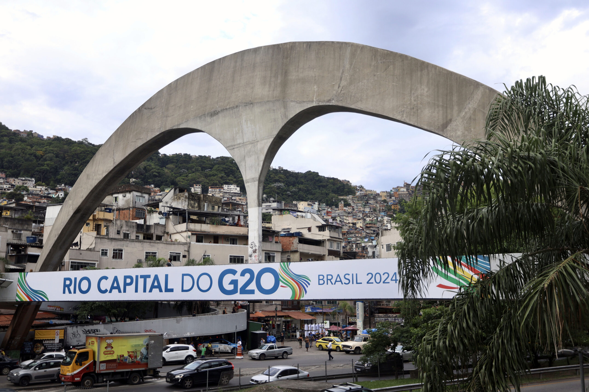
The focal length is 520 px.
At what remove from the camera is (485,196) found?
636 cm

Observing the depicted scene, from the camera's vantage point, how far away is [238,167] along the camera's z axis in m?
18.5

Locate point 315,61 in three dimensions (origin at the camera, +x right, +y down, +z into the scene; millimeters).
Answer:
(700, -4435, 17203)

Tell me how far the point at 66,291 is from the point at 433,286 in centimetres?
1416

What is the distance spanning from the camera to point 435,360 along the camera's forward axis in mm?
6809

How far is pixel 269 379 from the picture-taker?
69.6 feet

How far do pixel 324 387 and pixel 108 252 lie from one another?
114 ft

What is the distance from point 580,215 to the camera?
6988mm

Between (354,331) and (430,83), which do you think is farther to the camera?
(354,331)

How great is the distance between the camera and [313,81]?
17203mm

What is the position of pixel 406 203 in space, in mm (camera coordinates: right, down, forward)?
(7045, 476, 32781)

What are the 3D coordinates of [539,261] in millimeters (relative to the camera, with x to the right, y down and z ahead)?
(3541, 943, 7547)

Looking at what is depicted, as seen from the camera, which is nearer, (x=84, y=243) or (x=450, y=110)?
(x=450, y=110)

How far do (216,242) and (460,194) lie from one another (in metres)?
51.5

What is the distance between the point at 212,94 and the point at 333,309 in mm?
44309

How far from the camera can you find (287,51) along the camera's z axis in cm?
1803

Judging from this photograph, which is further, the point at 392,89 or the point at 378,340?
the point at 378,340

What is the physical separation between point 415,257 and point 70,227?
2136 cm

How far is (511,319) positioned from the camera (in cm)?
632

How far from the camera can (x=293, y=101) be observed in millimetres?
17562

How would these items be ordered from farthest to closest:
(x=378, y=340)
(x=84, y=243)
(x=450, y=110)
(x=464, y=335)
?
(x=84, y=243), (x=378, y=340), (x=450, y=110), (x=464, y=335)

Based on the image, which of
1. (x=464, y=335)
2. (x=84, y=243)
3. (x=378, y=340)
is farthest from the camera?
(x=84, y=243)

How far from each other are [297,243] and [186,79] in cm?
4047
